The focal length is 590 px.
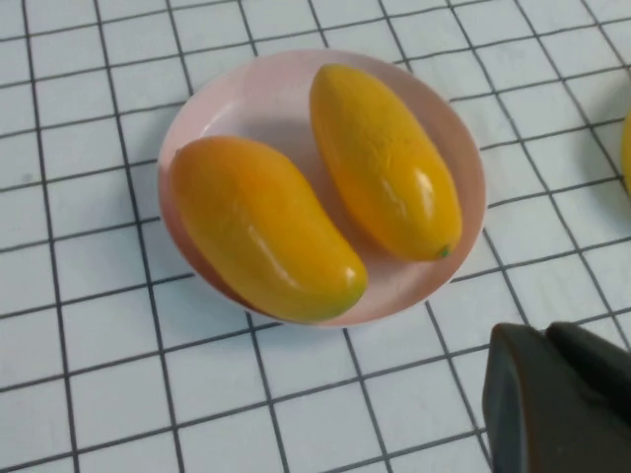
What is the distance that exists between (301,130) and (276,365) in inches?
5.84

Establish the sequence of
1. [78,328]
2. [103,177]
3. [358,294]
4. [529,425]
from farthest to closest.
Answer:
1. [103,177]
2. [78,328]
3. [358,294]
4. [529,425]

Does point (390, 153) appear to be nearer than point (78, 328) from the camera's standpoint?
Yes

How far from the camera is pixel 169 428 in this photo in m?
0.299

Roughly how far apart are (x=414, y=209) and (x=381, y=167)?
27 millimetres

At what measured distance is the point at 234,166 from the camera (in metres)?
0.288

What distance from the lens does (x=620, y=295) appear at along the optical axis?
1.089ft

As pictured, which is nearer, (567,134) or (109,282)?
(109,282)

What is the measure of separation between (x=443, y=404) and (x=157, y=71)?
0.273 m

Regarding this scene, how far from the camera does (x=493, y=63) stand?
403 mm

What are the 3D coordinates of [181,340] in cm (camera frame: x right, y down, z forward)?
(-6.9, 5.1, 31.8)

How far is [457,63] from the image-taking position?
1.320ft

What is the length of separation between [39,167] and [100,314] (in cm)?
10.6

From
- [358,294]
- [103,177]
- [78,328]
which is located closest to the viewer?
[358,294]

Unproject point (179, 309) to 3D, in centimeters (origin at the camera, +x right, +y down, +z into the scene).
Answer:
(-7.2, 3.6, 32.5)

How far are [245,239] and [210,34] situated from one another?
194mm

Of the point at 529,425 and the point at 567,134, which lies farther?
the point at 567,134

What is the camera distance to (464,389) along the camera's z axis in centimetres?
30.8

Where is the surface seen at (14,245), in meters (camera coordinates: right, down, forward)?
(-0.168, 0.001, 0.340)

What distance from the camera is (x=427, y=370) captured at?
31.2cm

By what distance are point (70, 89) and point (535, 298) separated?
1.026 feet

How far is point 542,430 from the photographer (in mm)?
78

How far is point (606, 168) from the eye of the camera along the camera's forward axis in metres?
0.368
